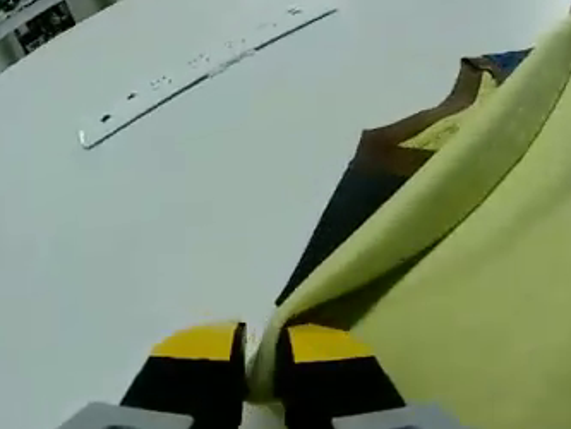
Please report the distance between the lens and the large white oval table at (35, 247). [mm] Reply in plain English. The large white oval table at (35, 247) is at a depth of 201 millimeters.
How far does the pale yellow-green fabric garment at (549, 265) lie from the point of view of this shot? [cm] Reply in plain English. The pale yellow-green fabric garment at (549, 265) sits 11.8 centimeters from the camera.
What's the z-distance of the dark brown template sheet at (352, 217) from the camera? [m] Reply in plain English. The dark brown template sheet at (352, 217) is at a depth of 0.165 meters.
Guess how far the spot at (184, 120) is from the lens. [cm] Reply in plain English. Along the camera's viewing axis, the spot at (184, 120) is 25.6 centimeters out.
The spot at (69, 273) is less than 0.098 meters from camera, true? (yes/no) no
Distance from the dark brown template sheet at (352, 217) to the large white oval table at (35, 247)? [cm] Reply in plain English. Straight-line distance, the large white oval table at (35, 247) to the dark brown template sheet at (352, 217): 20.2 centimeters.
